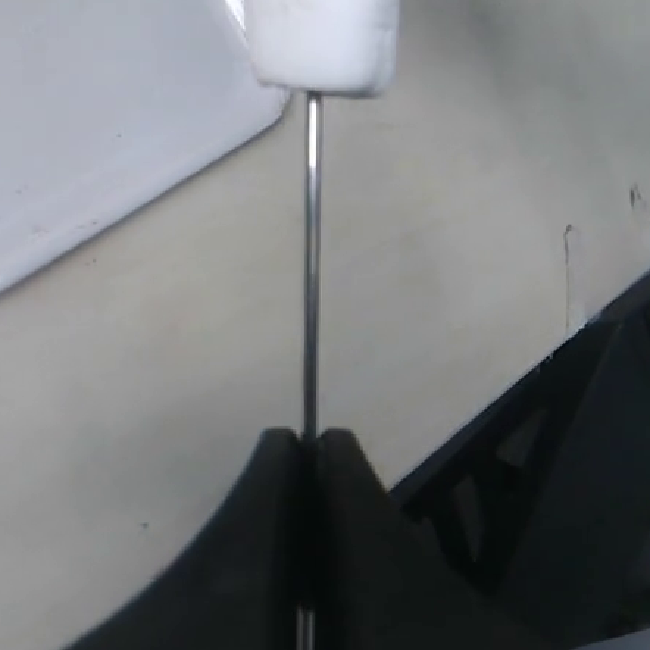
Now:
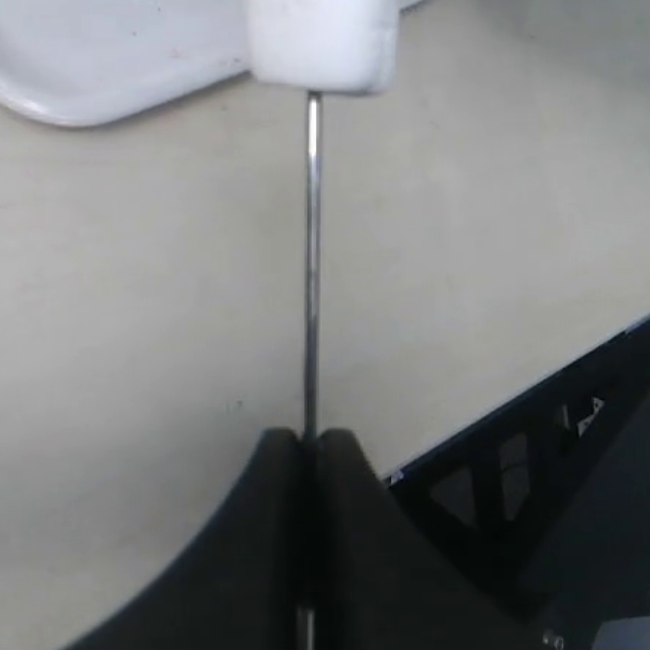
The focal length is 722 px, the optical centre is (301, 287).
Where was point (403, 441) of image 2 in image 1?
hidden
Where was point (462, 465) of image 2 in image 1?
[424, 512]
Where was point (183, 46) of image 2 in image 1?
[43, 220]
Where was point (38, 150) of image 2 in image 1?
out of view
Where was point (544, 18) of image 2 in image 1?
[401, 106]
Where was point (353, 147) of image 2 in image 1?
[228, 266]
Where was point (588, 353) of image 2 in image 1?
[500, 398]
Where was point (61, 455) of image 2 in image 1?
out of view
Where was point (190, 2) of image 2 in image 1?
[46, 179]
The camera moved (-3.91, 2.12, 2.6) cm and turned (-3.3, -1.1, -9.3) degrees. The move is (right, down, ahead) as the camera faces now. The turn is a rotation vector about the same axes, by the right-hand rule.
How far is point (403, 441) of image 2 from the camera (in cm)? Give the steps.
In image 1: hidden, so can't triangulate
Depth by eye ≈ 27.3 cm
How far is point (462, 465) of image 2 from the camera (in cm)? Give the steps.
In image 1: (424, 512)
Lens distortion: small
Corrected for the turn = (424, 512) rotated by (3.3, 1.1, 9.3) degrees = (402, 486)
Parallax in x = 402 - 462 = -60 px
Pixels from centre = 402 - 301 = 101 px
Depth = (focal length * move right - pixels from centre * move ahead) / parallax = (722 * (-3.91) - 101 * 2.6) / (-60) = (-2823.02 - 262.6) / (-60) = -3085.62 / (-60) = 51.4 cm
